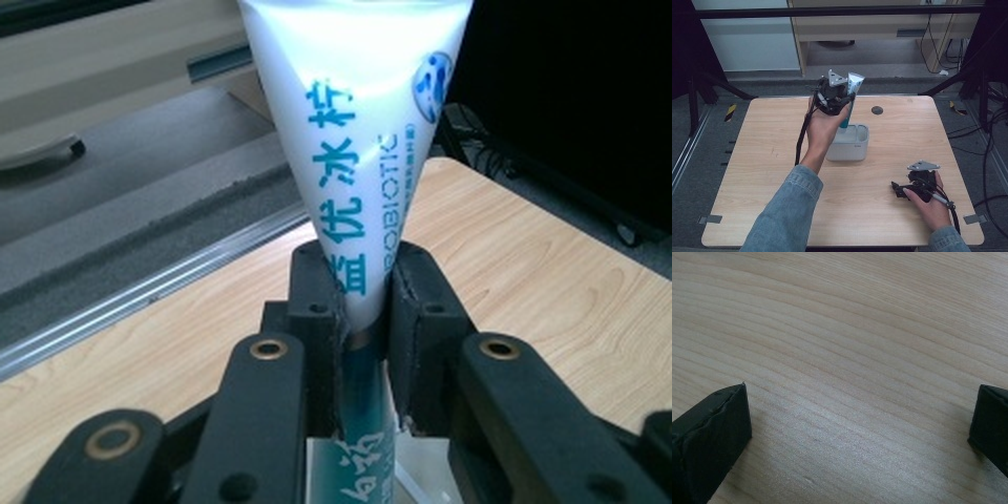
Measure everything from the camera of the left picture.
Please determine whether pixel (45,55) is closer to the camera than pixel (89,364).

No

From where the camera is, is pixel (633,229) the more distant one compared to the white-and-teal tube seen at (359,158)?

Yes

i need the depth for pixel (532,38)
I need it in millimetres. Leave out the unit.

1220

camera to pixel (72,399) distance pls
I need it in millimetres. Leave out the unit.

349

